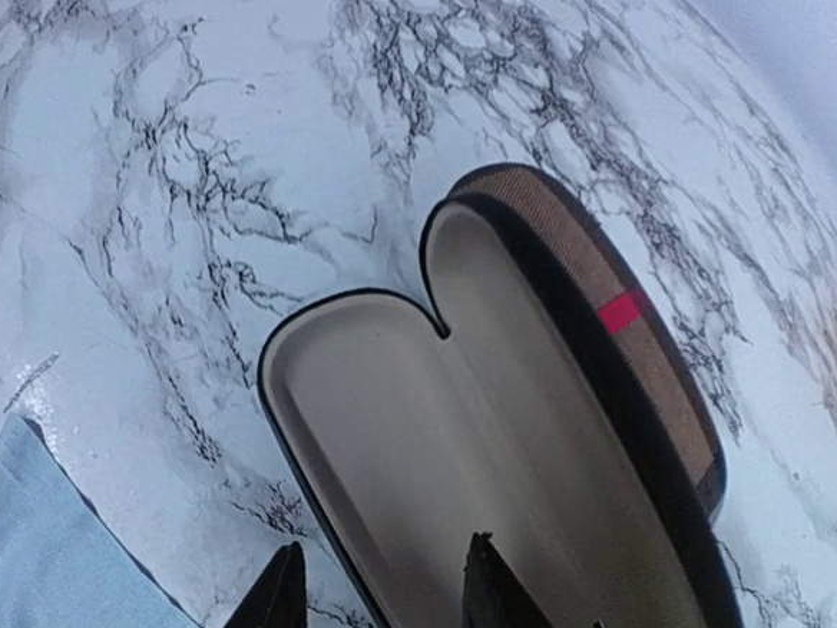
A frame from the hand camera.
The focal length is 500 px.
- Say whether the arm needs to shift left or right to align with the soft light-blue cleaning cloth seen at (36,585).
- For the soft light-blue cleaning cloth seen at (36,585), it's left.
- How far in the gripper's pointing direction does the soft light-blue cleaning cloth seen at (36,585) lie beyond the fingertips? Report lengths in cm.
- Roughly 0.6 cm ahead of the tips.
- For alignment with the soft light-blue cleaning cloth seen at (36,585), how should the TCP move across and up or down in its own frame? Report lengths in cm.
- In the tool frame, pointing the fingers straight at the soft light-blue cleaning cloth seen at (36,585) calls for a shift of 11.1 cm left and 4.0 cm down.
